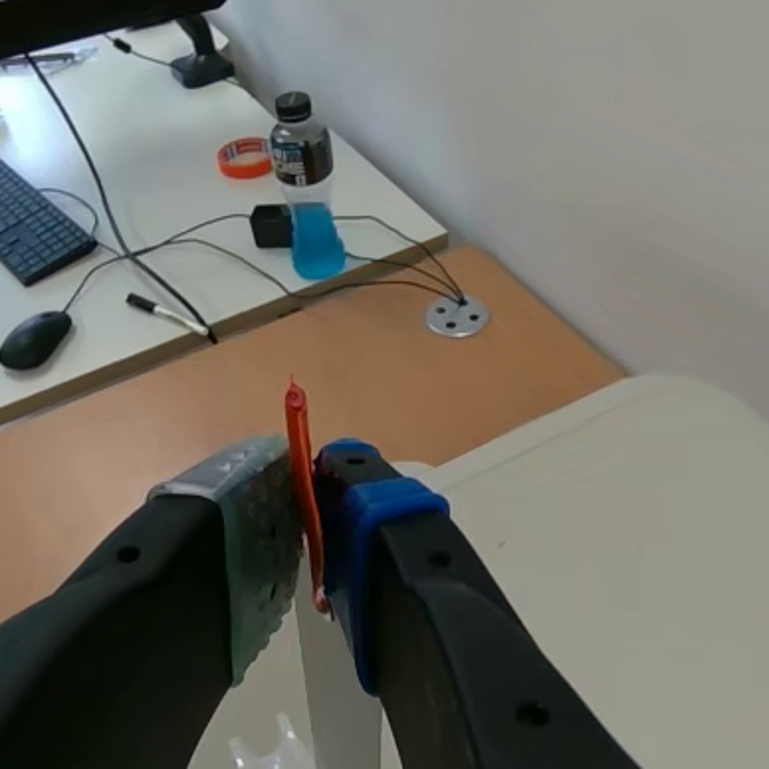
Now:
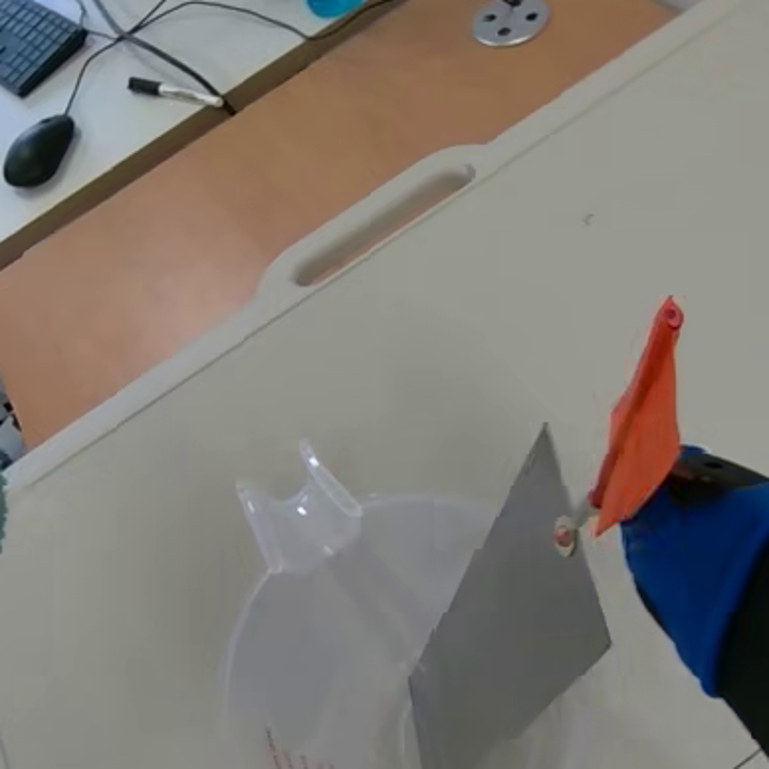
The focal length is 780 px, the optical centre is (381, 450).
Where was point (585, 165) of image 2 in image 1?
[505, 503]
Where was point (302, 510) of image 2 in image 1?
[276, 766]
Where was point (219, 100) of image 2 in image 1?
[204, 329]
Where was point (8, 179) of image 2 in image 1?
[2, 360]
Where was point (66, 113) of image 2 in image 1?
[65, 311]
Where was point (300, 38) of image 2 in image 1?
[283, 292]
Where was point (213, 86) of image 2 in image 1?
[201, 316]
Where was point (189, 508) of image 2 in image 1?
hidden
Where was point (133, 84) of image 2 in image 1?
[131, 299]
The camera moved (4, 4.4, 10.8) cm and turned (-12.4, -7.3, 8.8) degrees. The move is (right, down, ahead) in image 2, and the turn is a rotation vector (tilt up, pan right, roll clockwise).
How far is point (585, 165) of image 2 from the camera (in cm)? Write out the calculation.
In image 1: (505, 503)
Lens distortion: small
With the camera's turn undone = (505, 503) rotated by (12.4, 7.3, -8.8) degrees = (605, 304)
Shift in y = 304 - 165 = 139 px
Pixels from centre = 304 - 450 = -146 px
Depth = (focal length × move down - pixels from centre × move ahead) / shift = (780 × 4.4 - (-146) × 10.8) / 139 = (3432 - (-1576.8)) / 139 = 5008.8 / 139 = 36.0 cm
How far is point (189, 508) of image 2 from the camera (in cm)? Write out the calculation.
In image 1: hidden, so can't triangulate
Depth by eye ≈ 32.4 cm
